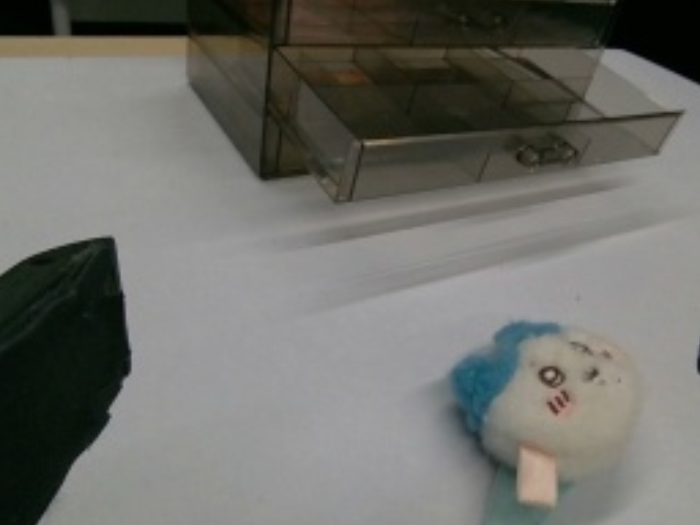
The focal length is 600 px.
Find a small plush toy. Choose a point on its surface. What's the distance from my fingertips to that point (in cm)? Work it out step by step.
Where the fingertips would meet: pixel (427, 265), depth ≈ 11.2 cm
Small plush toy: pixel (545, 386), depth ≈ 18.8 cm
Forward = object depth - fingertip depth = 18.8 - 11.2 = 7.6 cm
Right of the fingertips ≈ 4.4 cm
Down from the fingertips ≈ 4.0 cm
Distance = √(forward² + right² + down²) = √(7.6² + 4.4² + 4.0²) = 9.6 cm
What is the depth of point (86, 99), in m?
0.345
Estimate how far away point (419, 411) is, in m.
0.209
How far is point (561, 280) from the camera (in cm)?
29.0
